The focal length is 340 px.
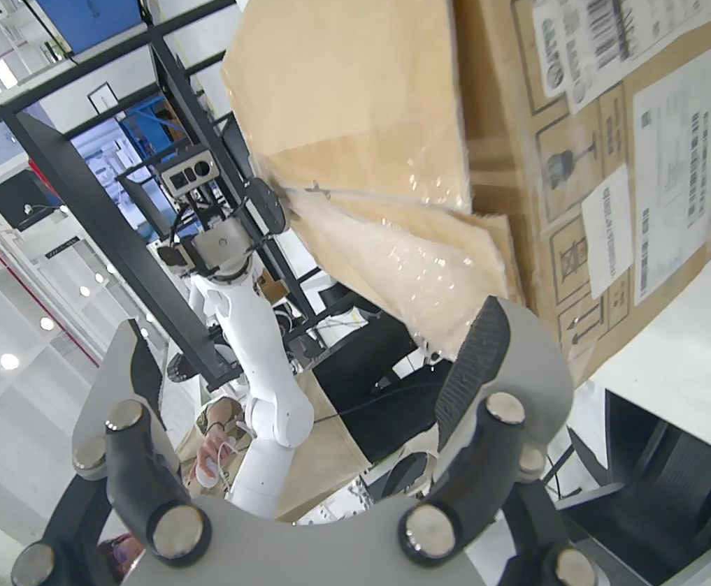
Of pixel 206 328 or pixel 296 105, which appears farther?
pixel 206 328

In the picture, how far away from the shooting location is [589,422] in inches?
30.53

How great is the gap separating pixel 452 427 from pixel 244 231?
32.0 cm

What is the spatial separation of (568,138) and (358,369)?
98.2 cm

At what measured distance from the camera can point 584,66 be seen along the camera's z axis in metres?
0.109

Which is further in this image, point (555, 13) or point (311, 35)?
point (311, 35)

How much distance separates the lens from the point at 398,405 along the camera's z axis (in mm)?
974

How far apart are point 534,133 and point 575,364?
112 mm

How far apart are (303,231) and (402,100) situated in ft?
0.777

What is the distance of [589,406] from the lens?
755 millimetres

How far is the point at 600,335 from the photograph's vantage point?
0.553 ft

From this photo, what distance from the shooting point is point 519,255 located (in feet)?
0.432

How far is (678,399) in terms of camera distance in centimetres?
30.2

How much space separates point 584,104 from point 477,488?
0.124 m

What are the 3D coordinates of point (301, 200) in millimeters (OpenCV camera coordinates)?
(-48, -76, 284)

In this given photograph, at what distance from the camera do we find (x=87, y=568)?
0.185 feet

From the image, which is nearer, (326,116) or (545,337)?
(545,337)

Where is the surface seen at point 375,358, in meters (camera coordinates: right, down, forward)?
(0.056, 0.219, 1.079)

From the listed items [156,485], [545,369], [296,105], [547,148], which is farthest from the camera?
[296,105]

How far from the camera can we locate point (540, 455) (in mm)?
80

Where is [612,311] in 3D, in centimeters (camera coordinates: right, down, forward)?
(12.1, 1.0, 16.6)

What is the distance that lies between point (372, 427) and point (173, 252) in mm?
810

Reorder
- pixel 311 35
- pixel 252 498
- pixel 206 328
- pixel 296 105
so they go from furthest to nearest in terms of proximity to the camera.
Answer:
pixel 206 328
pixel 252 498
pixel 296 105
pixel 311 35
